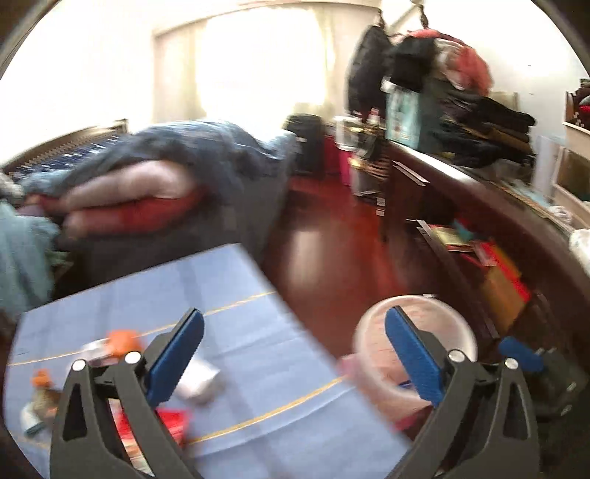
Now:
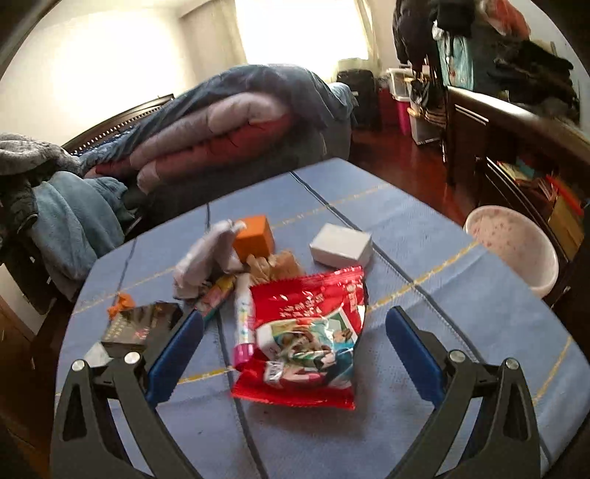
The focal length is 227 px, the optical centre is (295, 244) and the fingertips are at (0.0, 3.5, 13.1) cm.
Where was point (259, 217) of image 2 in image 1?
[123, 332]
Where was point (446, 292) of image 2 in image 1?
[279, 436]
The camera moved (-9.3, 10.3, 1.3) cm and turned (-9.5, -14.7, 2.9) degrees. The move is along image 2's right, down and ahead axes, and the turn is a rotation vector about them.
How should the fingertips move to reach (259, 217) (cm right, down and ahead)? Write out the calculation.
Same point in image 1: (123, 332)
Lens distortion: too large to triangulate
Depth ≈ 24.1 cm
Right of the camera = (x - centre x) × depth / focal length = (259 - 295) × 24.1 / 227 = -3.8 cm
Down from the camera = (y - centre y) × depth / focal length = (217 - 244) × 24.1 / 227 = -2.9 cm
Offset = (right, down, depth) - fingertips = (-3.8, -2.9, 24.1) - (0.0, 3.5, 13.1) = (-3.8, -6.4, 11.0) cm
Between the fingers? no
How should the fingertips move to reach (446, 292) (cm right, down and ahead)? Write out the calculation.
Same point in image 1: (279, 436)
Lens distortion: too large to triangulate
Depth ≈ 15.9 cm
Right of the camera ≈ 12.8 cm
Down from the camera ≈ 4.0 cm
Offset = (right, down, depth) - fingertips = (12.8, 4.0, 15.9) - (0.0, 3.5, 13.1) = (12.8, 0.5, 2.8) cm
Between the fingers? no
